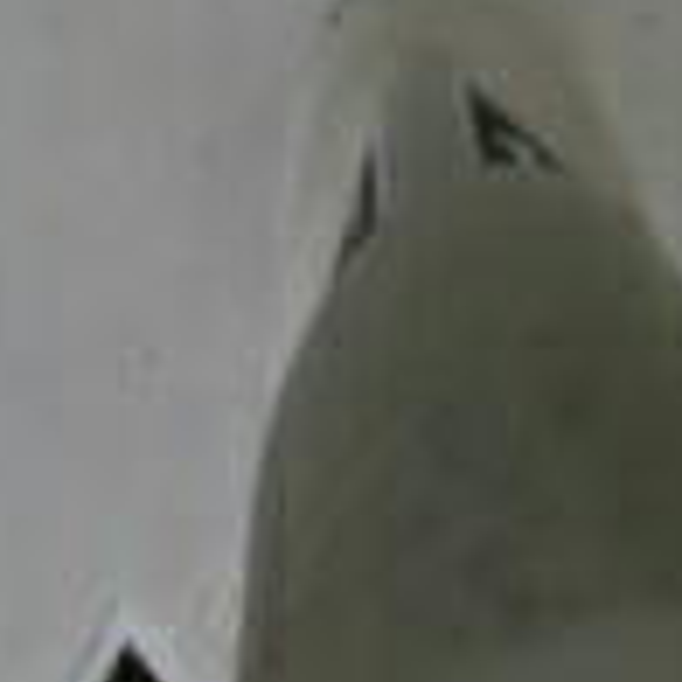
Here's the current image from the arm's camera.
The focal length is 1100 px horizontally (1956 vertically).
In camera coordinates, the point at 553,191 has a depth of 0.08 meters.
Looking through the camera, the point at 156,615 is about 0.15 meters away.
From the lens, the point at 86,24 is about 0.14 meters away.
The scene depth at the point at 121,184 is 0.14 meters.
